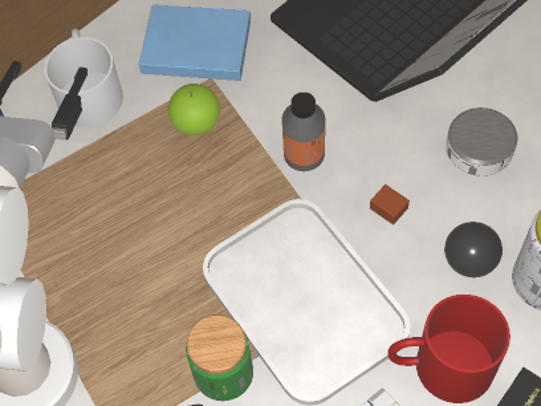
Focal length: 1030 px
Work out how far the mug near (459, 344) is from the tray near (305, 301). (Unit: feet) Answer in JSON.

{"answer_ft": 0.6}

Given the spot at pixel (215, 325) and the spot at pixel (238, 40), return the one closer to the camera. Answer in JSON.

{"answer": "spot at pixel (215, 325)"}

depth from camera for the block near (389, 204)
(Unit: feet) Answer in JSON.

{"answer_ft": 4.2}

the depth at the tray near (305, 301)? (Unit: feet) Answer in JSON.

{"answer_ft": 4.1}

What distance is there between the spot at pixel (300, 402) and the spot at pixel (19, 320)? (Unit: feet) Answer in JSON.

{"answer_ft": 1.2}

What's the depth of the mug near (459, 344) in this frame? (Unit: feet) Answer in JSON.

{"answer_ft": 4.0}

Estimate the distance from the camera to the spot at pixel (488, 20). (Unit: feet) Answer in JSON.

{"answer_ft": 4.2}

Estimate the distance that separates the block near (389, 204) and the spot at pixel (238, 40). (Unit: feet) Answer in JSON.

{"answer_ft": 1.1}

